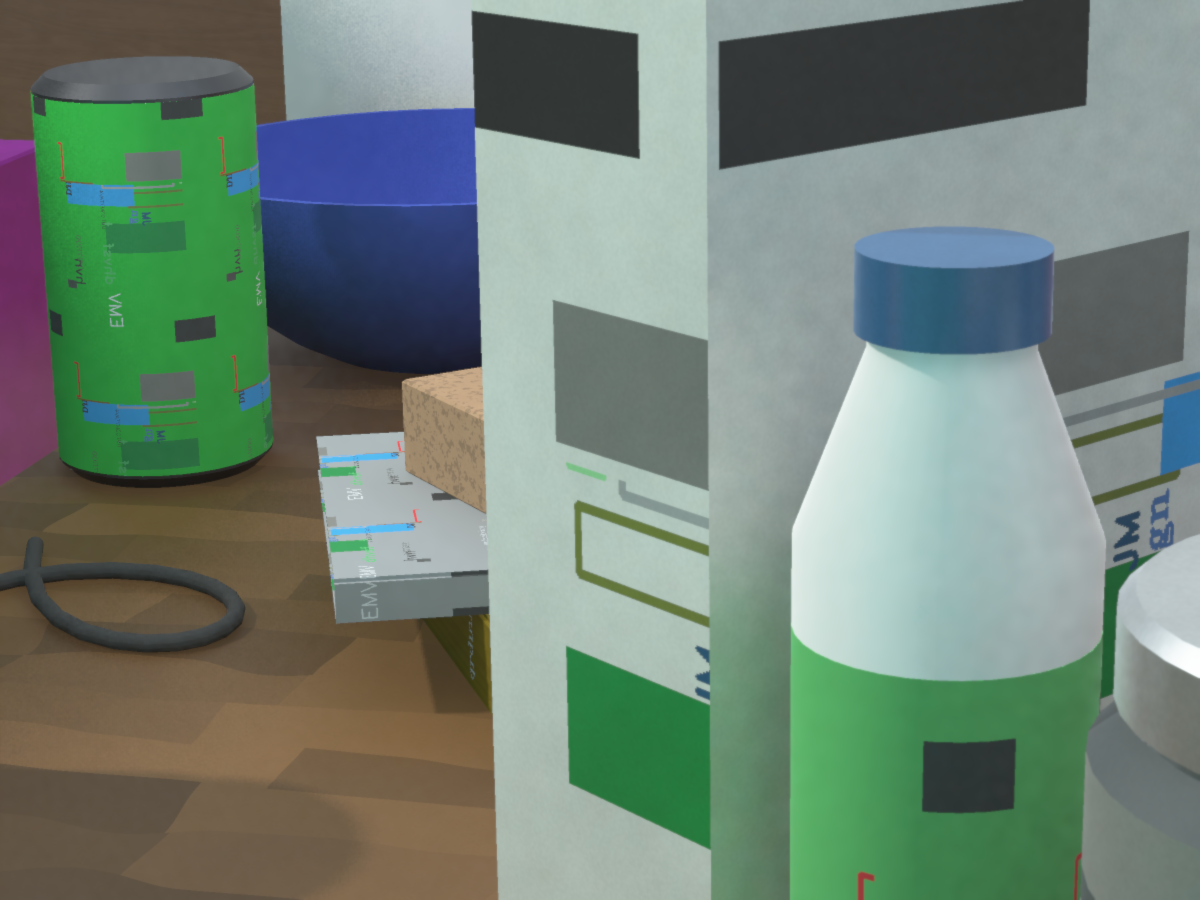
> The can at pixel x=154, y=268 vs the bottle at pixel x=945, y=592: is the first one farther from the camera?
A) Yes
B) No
A)
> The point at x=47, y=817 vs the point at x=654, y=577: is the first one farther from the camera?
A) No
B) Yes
B)
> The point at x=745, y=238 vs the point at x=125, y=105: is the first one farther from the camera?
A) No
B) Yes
A)
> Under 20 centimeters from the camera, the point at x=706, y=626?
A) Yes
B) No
B)
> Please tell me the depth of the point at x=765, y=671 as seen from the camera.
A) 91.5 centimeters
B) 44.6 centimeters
B)
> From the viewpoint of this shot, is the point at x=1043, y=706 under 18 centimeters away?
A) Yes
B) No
B)
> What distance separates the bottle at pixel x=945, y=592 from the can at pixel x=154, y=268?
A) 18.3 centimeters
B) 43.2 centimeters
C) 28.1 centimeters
B)
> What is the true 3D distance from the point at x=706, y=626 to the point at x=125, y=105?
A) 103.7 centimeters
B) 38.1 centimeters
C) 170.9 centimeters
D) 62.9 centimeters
B)
